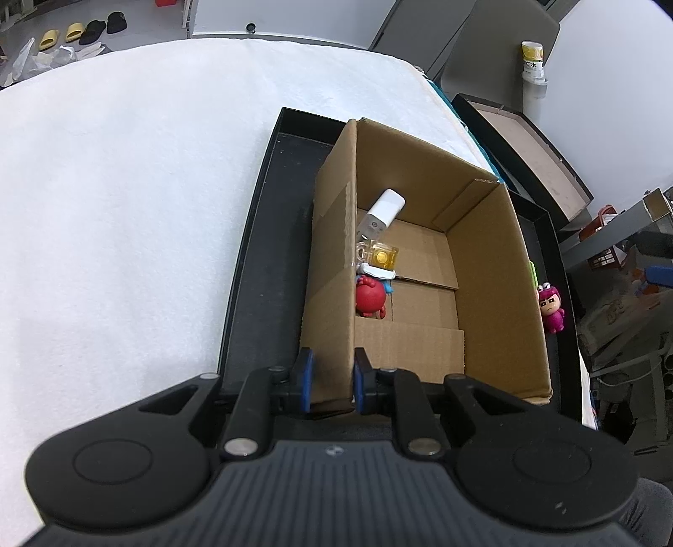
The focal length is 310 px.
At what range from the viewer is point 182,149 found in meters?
0.274

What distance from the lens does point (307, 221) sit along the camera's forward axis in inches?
11.31

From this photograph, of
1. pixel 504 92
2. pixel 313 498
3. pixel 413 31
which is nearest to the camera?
pixel 313 498

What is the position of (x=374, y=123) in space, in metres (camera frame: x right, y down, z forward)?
(0.032, -0.118, 0.213)

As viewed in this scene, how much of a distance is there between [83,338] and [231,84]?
0.345 metres

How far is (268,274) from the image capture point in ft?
0.826

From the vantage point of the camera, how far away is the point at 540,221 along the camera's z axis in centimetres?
42.1

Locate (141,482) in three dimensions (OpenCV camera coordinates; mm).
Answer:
(-36, 38, 41)

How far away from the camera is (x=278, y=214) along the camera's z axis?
0.279 meters

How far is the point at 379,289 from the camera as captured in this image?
9.50 inches

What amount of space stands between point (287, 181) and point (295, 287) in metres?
0.114

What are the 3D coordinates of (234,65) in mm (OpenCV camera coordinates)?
(-141, -310, 357)

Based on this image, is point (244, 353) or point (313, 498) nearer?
point (313, 498)

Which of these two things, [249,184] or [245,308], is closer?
[245,308]

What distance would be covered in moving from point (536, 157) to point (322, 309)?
811mm

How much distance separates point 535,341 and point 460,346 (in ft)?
0.253

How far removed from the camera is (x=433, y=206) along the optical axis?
290mm

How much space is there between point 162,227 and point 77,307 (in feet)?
0.331

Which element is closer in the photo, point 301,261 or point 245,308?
point 245,308

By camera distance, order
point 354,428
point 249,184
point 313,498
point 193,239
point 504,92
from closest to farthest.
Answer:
point 313,498, point 354,428, point 193,239, point 249,184, point 504,92

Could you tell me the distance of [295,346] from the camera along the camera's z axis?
0.235 meters

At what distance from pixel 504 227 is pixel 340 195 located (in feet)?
0.518

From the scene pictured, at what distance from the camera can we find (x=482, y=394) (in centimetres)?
7.8
